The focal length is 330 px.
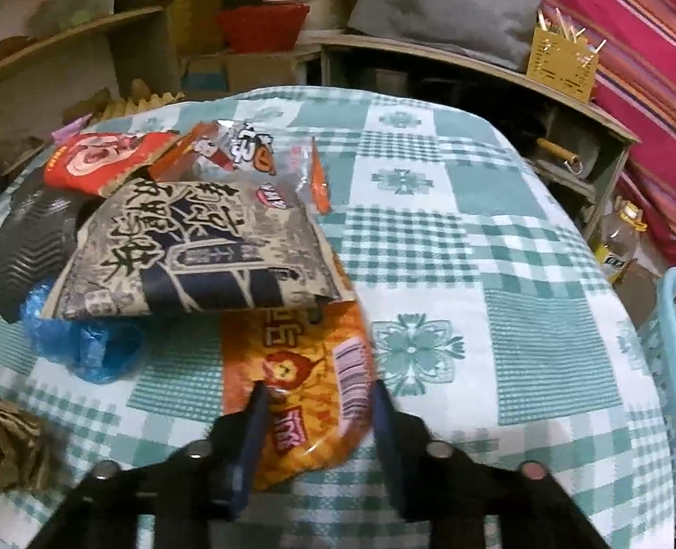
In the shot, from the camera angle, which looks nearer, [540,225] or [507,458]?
[507,458]

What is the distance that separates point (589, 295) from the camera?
166mm

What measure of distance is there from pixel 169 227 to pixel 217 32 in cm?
98.0

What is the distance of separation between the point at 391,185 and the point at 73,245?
0.705 feet

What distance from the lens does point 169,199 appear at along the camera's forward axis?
135 millimetres

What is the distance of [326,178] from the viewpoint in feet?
0.809

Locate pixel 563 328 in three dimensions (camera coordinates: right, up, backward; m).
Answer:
(0.128, -0.027, -0.149)

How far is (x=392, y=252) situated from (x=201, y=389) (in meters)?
0.126

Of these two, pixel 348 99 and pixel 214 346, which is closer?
pixel 214 346

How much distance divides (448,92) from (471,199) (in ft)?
2.675

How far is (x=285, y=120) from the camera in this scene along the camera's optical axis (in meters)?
0.341

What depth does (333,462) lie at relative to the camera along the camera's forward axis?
0.334 ft

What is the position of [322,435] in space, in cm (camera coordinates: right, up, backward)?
(-0.5, -5.6, -10.4)

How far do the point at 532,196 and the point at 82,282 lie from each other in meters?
0.312

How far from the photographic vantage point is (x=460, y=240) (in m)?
0.198

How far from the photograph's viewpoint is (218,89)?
663mm

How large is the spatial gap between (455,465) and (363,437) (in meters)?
0.052

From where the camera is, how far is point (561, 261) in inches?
7.40

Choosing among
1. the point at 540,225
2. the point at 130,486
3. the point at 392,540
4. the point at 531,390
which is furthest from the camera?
the point at 540,225

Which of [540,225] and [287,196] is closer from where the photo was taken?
[287,196]

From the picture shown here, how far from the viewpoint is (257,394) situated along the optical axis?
10.3 cm

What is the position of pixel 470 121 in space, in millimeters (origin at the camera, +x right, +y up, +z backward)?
(173, 202, -367)

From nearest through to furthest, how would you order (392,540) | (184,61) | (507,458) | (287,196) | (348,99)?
(392,540), (507,458), (287,196), (348,99), (184,61)
